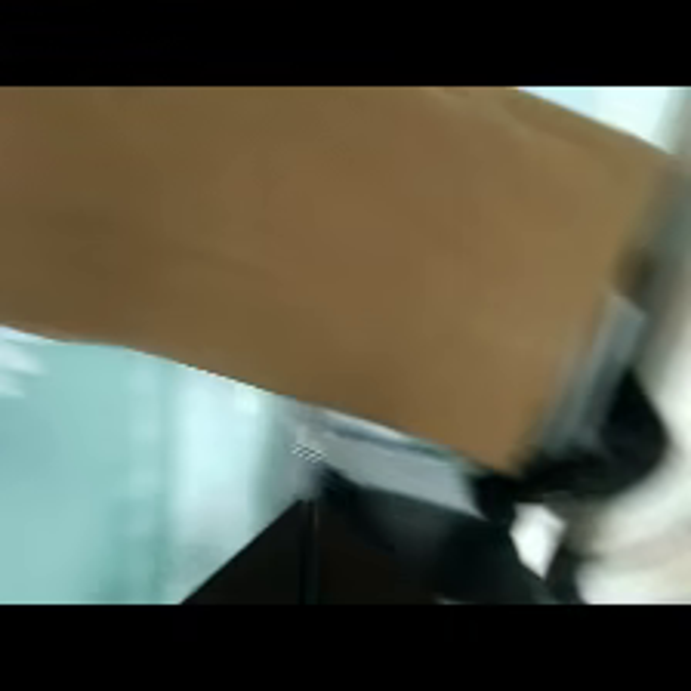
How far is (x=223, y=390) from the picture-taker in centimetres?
40.7

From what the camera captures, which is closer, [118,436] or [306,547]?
[306,547]

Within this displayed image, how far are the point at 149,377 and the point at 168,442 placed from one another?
0.145 ft

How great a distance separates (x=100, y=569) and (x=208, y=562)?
0.241 feet

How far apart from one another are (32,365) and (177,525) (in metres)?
0.134

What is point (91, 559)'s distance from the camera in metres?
0.468

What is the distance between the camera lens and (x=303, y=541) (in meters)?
0.166

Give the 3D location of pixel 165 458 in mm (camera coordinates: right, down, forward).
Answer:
(-82, 45, 429)

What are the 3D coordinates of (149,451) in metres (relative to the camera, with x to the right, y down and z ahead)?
(-0.091, 0.041, 0.428)

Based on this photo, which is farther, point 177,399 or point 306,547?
point 177,399

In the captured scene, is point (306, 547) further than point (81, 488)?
No

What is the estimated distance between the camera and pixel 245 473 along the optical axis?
0.430m

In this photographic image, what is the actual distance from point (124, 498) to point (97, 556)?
0.053 m

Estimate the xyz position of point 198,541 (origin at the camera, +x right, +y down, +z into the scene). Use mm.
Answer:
(-65, 102, 455)

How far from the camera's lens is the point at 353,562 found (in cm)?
14.9

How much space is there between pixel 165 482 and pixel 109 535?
0.191 feet

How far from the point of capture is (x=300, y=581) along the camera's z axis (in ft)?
0.524

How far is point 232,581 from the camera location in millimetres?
139

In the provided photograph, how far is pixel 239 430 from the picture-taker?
0.417m

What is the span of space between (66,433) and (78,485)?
0.122ft

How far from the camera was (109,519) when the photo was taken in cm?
45.2
